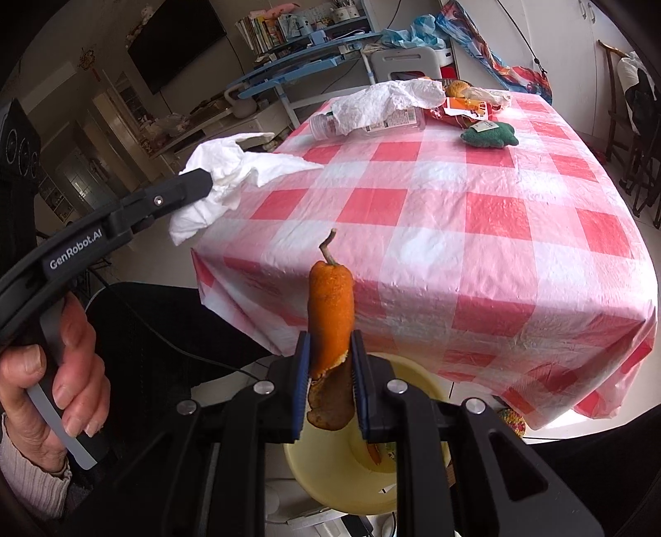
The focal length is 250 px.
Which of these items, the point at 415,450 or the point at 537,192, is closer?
the point at 415,450

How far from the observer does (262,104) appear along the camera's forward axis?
1.33 metres

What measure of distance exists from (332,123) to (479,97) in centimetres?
21.4

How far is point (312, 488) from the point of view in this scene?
0.23m

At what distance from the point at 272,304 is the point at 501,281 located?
0.814 feet

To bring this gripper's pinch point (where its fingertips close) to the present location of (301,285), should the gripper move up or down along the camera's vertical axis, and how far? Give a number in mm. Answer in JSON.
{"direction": "up", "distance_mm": 30}

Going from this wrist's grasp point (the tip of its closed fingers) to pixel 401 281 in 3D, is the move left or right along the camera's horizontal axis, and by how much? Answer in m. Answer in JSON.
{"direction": "right", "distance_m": 0.046}

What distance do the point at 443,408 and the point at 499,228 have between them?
14.9 cm

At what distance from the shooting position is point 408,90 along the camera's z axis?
0.24m

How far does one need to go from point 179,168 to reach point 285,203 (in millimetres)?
2390

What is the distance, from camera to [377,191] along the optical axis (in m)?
0.23

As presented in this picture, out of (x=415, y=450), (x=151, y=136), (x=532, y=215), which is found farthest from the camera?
(x=151, y=136)

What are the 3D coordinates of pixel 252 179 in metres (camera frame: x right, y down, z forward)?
(-0.045, -0.057, 0.134)

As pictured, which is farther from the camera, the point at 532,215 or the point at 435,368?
the point at 435,368

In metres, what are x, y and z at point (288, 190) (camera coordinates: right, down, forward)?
(-0.049, -0.102, 0.283)

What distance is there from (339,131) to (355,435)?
1.771 ft

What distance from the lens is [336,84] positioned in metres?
1.21

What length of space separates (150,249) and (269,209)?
172.6 cm

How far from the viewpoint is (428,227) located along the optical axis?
182 millimetres

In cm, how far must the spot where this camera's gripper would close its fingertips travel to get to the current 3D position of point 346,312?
2.4

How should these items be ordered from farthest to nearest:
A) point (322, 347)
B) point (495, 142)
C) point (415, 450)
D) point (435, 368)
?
point (435, 368) > point (495, 142) > point (322, 347) > point (415, 450)

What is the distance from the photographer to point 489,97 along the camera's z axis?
22.9 centimetres

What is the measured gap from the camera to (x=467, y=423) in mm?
56

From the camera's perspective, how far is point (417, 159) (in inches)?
9.60

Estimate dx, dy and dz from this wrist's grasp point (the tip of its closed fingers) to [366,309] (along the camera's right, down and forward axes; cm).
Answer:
(2.8, -1.0, 7.5)

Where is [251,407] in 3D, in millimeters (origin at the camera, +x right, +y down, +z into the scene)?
(-23, 38, 65)
